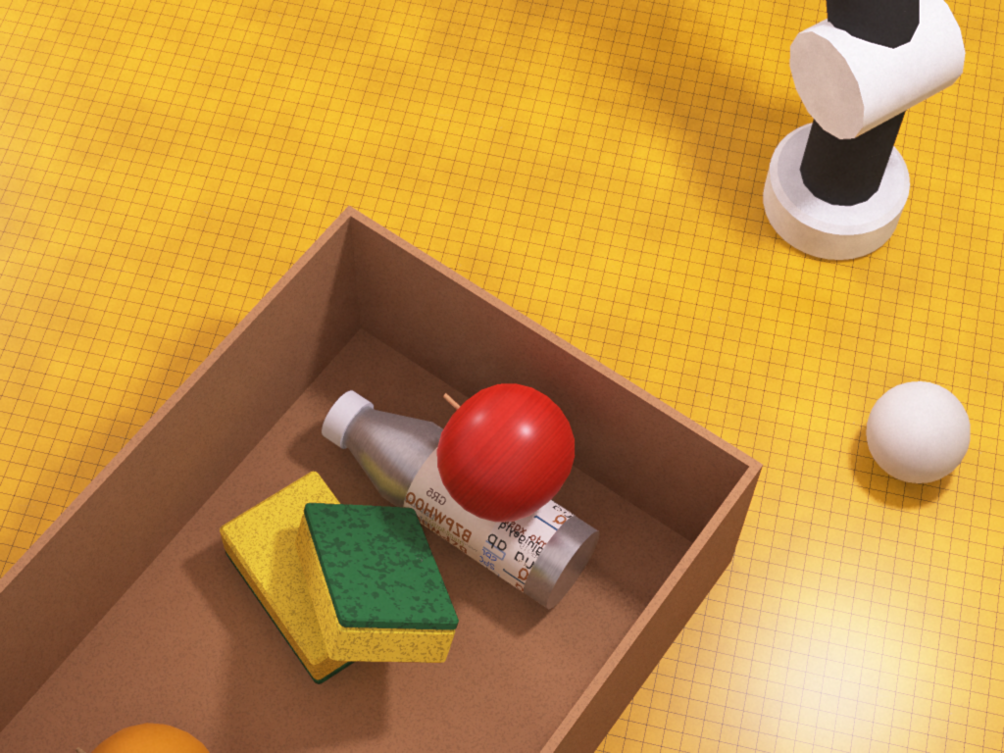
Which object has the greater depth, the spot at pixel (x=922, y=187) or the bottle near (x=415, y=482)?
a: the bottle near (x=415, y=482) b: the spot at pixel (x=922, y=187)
b: the spot at pixel (x=922, y=187)
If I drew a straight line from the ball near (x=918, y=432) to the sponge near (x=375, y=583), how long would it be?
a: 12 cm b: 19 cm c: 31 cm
c: 31 cm
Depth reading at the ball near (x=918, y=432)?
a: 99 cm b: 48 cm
a: 99 cm
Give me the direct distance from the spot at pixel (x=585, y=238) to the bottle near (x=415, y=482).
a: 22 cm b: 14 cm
a: 22 cm
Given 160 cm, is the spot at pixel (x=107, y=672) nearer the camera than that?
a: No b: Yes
b: Yes
